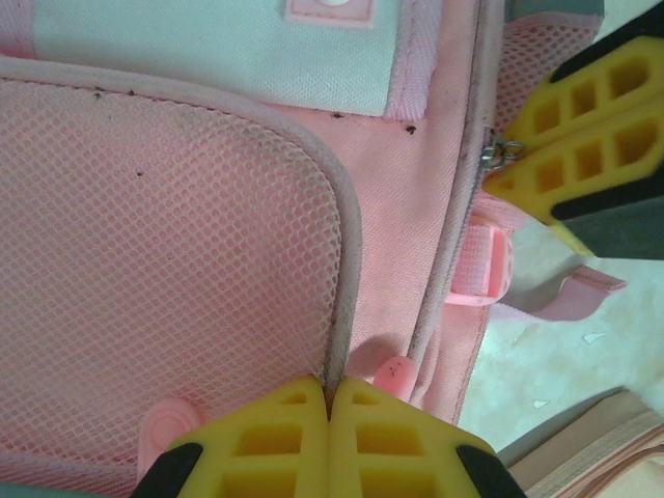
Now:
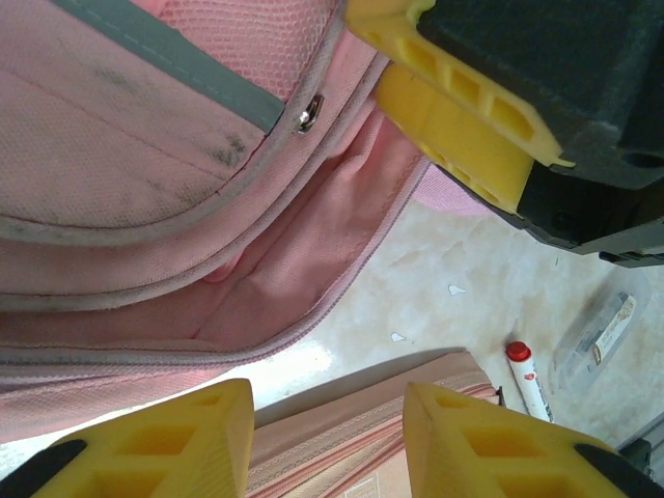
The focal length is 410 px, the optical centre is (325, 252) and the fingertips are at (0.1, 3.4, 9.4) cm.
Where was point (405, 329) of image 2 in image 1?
[545, 393]
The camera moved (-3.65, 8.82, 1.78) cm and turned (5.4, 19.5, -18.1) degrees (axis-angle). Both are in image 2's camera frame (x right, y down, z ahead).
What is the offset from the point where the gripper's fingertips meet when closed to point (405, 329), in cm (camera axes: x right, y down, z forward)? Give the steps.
In image 1: (545, 393)
Lens distortion: small
Without the rotation = (545, 393) rotated by (-5.4, -19.5, 18.1) degrees = (340, 460)
Shift in y = 460 - 329 = 131 px
Pixels from centre = 460 - 252 = 208 px
Depth = (focal length × move down - pixels from centre × move ahead) / shift = (410 × 8.82 - 208 × 1.78) / 131 = (3616.2 - 370.24) / 131 = 3245.96 / 131 = 24.8 cm
Right of the camera = (x - centre x) × depth / focal length = (405 - 325) × 24.8 / 410 = 4.8 cm
Down from the camera = (y - centre y) × depth / focal length = (329 - 252) × 24.8 / 410 = 4.7 cm
Offset = (right, down, depth) - fingertips = (4.8, 4.7, 24.8) - (0.1, 3.4, 9.4) = (4.7, 1.3, 15.4) cm
Would closing now pinch that exact spot? no
